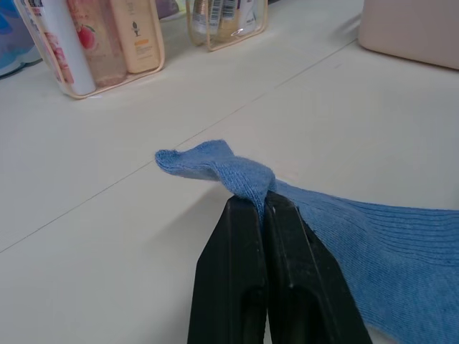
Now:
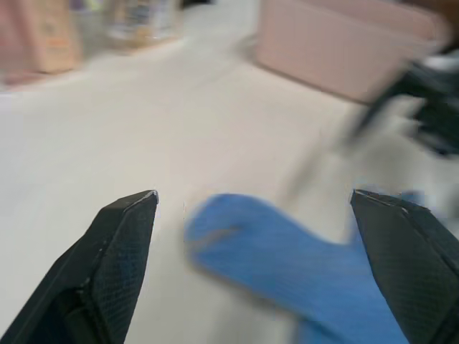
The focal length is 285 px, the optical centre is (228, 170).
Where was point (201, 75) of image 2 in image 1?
[292, 66]
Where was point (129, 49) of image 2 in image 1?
[214, 44]
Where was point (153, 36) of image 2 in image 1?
[239, 29]
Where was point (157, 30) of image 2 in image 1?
[243, 22]
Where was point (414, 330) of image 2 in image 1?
on the gripper
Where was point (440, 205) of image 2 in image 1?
out of view
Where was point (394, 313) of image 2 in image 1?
on the gripper
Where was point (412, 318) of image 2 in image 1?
on the gripper
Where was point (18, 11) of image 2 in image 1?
[109, 12]
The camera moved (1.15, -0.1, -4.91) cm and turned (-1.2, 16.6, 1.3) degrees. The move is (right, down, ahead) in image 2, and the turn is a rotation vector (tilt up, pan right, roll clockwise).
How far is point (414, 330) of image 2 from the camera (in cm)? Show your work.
Same point in image 1: it moves with the camera, so can't triangulate
Depth by eye ≈ 6.7 cm
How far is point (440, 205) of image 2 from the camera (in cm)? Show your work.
Same point in image 1: out of view, so can't triangulate
Depth by eye ≈ 26.0 cm
